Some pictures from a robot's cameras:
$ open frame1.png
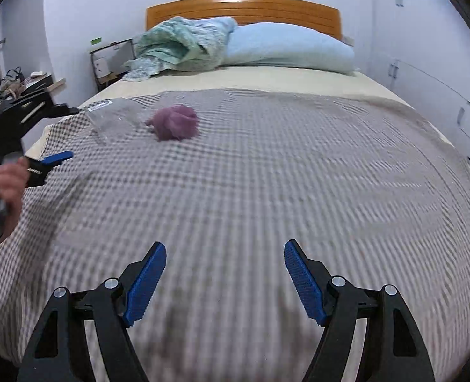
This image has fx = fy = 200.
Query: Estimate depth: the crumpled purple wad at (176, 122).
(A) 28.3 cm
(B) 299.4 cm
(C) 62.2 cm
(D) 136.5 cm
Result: A
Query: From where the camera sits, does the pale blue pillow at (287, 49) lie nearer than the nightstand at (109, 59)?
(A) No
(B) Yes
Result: B
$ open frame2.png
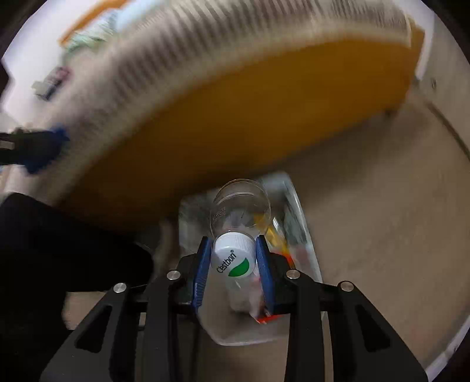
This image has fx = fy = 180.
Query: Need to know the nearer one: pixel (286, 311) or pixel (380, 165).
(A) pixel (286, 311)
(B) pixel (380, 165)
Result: A
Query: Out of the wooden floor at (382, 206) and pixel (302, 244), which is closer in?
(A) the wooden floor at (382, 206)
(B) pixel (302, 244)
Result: B
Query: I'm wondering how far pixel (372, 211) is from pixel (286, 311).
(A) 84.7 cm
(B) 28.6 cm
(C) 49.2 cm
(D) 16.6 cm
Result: C
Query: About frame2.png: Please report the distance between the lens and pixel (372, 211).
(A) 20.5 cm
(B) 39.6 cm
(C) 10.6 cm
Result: B
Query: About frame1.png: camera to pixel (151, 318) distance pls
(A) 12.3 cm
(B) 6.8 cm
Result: A
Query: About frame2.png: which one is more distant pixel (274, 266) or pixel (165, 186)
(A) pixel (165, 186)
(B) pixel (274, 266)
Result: A
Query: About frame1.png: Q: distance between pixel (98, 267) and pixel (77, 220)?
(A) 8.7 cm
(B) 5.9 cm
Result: A
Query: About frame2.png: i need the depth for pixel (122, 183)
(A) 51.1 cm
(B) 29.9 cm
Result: B
